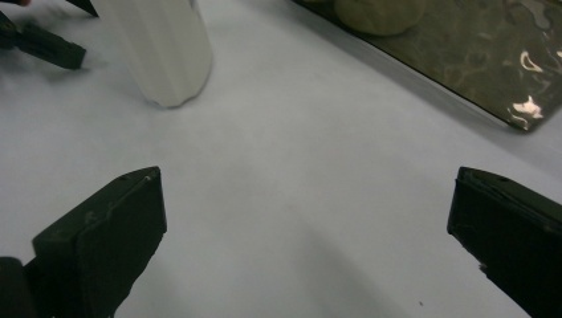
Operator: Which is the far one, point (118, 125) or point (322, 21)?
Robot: point (322, 21)
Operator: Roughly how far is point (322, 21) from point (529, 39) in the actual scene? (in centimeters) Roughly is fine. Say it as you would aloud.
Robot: sixteen centimetres
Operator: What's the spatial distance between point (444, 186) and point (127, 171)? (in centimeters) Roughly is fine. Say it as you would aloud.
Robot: twenty centimetres
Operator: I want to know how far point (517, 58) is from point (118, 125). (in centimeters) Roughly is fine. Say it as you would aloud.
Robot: twenty-seven centimetres
